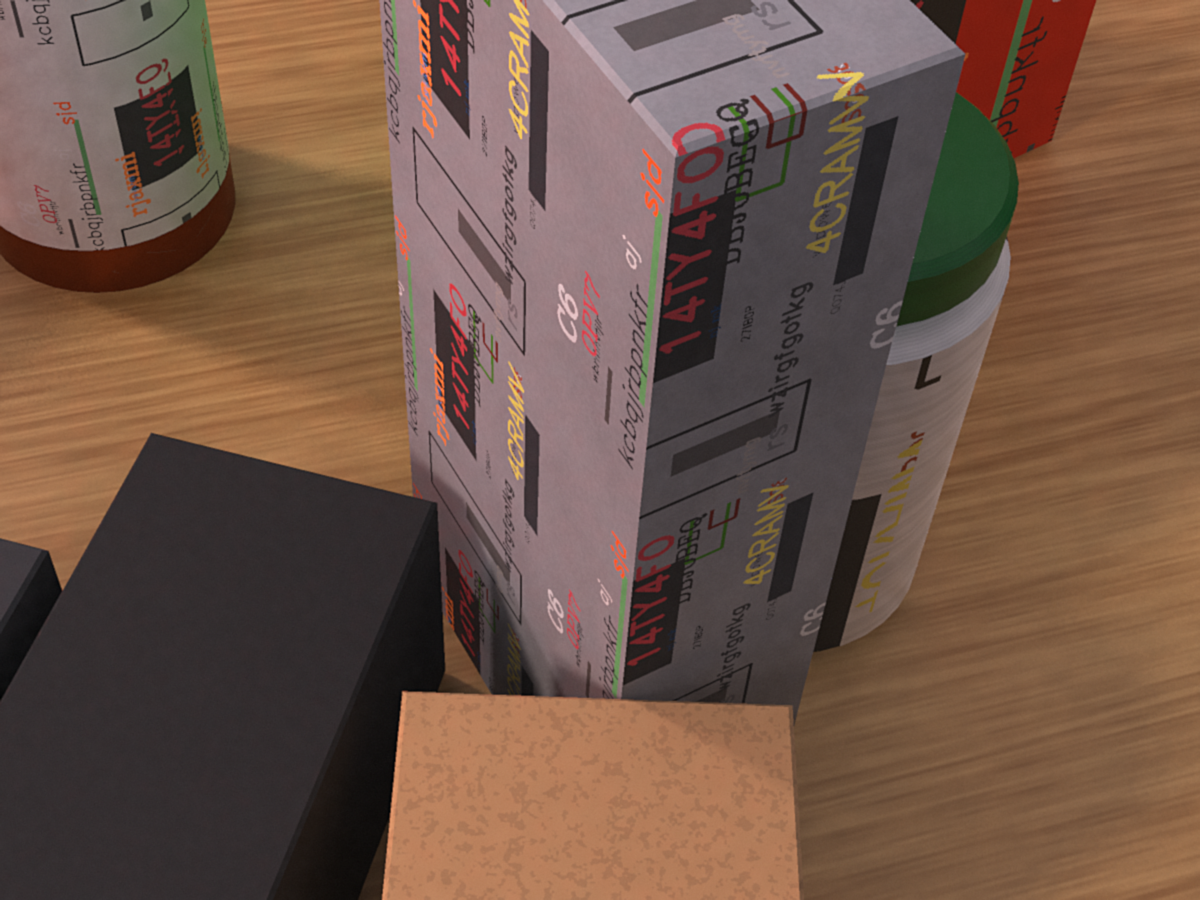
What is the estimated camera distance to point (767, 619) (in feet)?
0.99

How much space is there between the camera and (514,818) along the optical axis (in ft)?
0.92

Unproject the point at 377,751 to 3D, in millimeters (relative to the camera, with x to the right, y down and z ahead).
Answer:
(-42, 56, 332)

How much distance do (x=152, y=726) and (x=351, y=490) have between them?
5.9 centimetres

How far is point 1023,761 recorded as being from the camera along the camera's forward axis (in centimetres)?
37.2

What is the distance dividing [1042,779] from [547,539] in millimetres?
134

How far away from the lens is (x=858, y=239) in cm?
23.3

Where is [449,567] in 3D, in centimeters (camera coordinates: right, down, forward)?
(-3.1, 2.4, 36.8)

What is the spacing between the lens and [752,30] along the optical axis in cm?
21.5

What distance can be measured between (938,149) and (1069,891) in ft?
0.61

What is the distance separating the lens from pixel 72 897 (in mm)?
280

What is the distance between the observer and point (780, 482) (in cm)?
27.0

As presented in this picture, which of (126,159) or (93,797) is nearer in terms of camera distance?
(93,797)

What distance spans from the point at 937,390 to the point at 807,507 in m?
0.05

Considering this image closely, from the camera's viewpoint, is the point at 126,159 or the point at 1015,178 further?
the point at 126,159

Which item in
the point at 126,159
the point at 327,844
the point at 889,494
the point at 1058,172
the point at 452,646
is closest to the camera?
the point at 327,844

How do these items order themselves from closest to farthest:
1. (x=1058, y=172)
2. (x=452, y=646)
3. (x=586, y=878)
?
(x=586, y=878) < (x=452, y=646) < (x=1058, y=172)

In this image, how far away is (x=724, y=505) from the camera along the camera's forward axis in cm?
26.6

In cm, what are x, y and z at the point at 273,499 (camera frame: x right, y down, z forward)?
(-6.1, 0.9, 33.0)

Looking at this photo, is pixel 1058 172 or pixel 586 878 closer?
pixel 586 878

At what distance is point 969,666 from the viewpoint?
0.39m

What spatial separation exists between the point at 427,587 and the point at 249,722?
5.2cm

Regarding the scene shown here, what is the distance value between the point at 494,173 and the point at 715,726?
9.9 cm
